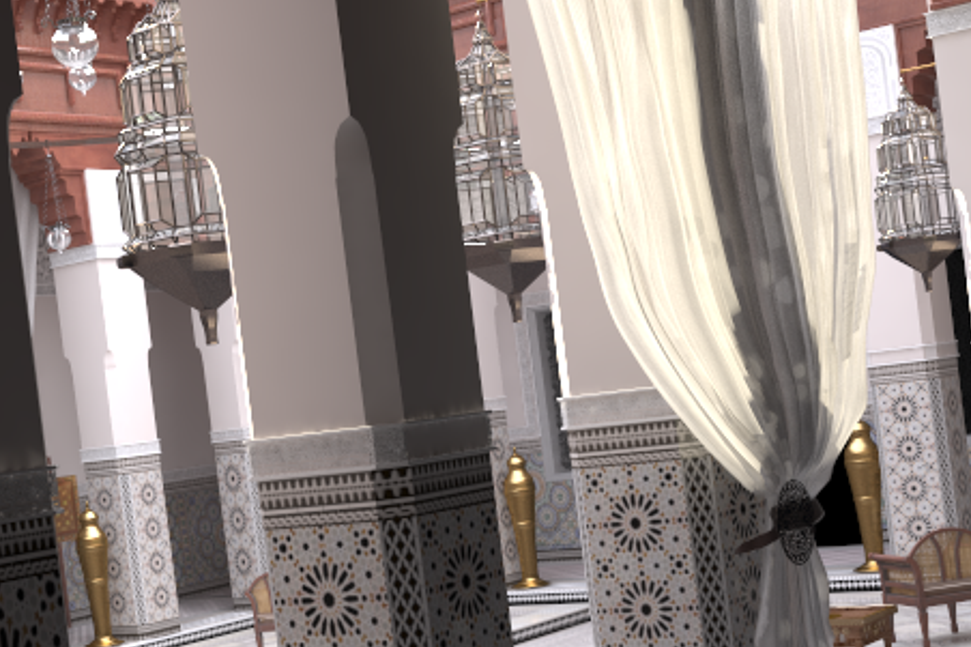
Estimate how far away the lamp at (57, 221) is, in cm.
618.1
